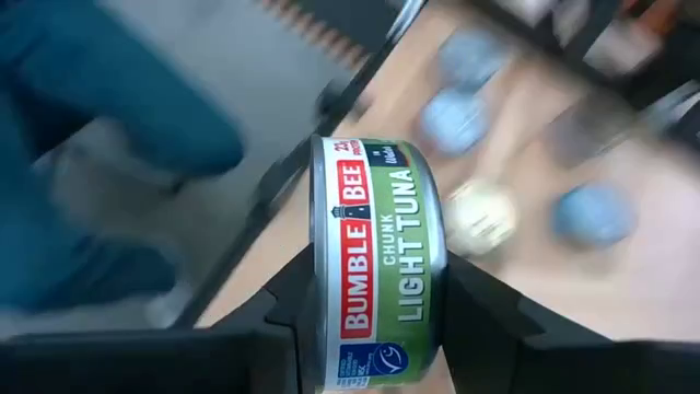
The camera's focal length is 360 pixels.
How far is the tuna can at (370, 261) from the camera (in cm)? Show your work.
Actual size ≈ 3.3 cm
Edge pixels: (315, 264), (446, 257)
Size in pixels = √((446 - 315)² + (264 - 257)²) = 131 px
Depth = focal length × actual size / size in pixels = 360 × 3.3 / 131 = 9.1 cm
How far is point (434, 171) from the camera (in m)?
0.46
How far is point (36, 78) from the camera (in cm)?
40.9
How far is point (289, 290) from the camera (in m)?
0.07
